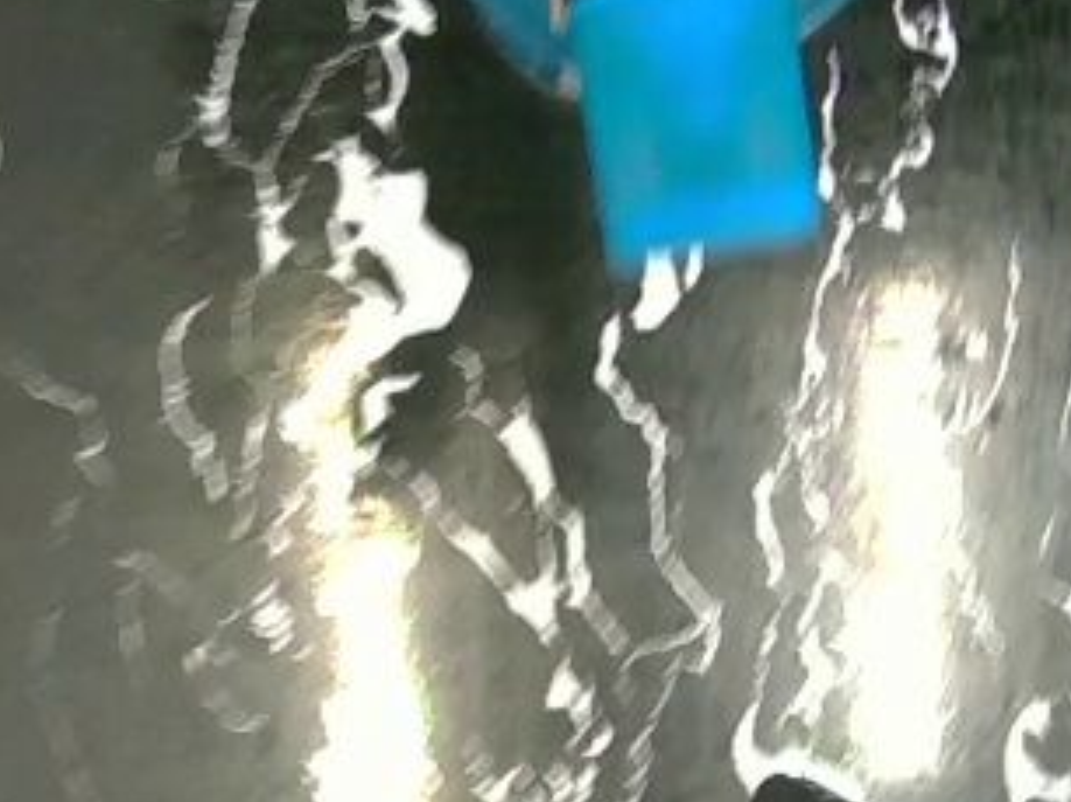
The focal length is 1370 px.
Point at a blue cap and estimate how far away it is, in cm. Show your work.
Position in the image: (687, 36)
Opposite edges: (586, 124), (804, 89)
Size in the image = √((804 − 586)² + (124 − 89)²) = 221 px
Physical size ≈ 2.6 cm
Depth = focal length × physical size ÷ size in the image = 1370 × 2.6 ÷ 221 = 16.1 cm
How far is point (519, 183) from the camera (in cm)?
26.3
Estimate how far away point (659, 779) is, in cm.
29.4
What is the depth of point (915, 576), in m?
0.274
